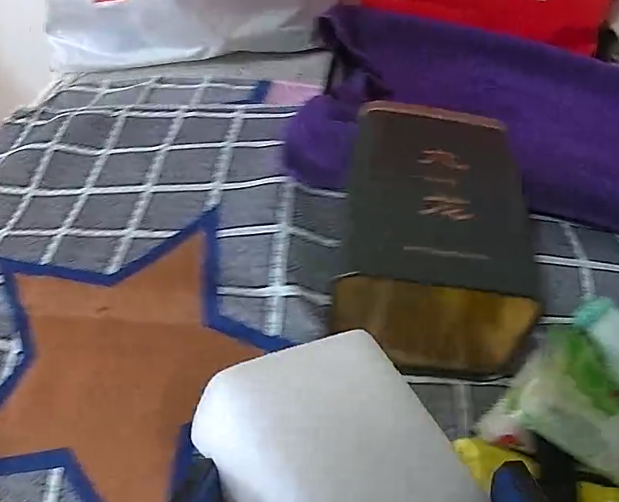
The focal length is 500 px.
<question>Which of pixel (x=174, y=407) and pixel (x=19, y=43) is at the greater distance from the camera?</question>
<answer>pixel (x=19, y=43)</answer>
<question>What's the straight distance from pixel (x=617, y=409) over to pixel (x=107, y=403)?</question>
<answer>8.0 inches</answer>
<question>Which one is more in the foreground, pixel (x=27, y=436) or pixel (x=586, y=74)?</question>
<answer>pixel (x=27, y=436)</answer>
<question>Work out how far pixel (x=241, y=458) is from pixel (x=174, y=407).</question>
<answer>4.3 inches</answer>
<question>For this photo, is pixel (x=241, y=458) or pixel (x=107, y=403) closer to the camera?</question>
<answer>pixel (x=241, y=458)</answer>
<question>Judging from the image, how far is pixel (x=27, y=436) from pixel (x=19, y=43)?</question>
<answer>22.2 inches</answer>
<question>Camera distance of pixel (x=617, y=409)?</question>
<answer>5.7 inches</answer>
